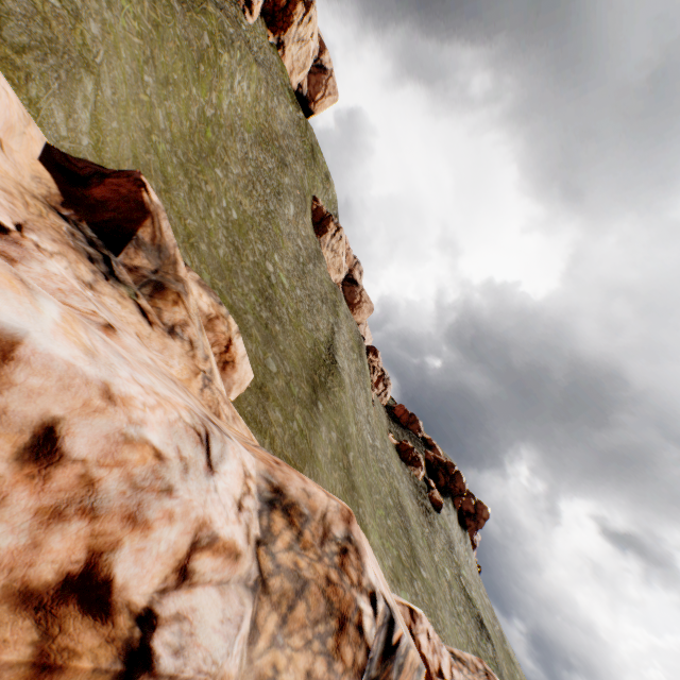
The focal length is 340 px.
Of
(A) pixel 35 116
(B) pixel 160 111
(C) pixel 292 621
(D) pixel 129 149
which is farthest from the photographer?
(B) pixel 160 111

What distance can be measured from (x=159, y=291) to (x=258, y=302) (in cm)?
1639

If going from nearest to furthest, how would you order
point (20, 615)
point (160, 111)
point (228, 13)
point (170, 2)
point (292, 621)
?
point (20, 615), point (292, 621), point (160, 111), point (170, 2), point (228, 13)

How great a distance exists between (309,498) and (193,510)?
355 cm

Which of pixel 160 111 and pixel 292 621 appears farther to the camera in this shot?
pixel 160 111

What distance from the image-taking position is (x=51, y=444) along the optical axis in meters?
2.67

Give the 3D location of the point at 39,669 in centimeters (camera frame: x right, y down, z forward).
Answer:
(-220, 241, 249)

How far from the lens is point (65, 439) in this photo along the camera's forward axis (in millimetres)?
2736

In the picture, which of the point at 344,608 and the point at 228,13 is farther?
the point at 228,13

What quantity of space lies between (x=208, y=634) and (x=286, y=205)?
154 feet

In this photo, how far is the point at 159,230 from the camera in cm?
1229

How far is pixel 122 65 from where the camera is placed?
16484 mm

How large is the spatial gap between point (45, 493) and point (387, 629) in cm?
693

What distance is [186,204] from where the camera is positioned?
2219cm

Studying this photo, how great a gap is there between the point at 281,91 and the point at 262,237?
41859 millimetres

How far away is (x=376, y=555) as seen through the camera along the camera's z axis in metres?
25.2

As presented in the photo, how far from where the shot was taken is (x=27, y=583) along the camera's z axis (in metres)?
2.68

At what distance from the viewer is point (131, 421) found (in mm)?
3225

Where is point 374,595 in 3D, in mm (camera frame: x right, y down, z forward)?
(664, 4915, 6539)

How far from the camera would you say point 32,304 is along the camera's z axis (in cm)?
286

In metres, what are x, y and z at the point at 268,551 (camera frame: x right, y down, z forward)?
(-1.14, 3.37, 5.40)

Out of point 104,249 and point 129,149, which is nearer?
point 104,249

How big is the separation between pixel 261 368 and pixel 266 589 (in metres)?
17.9
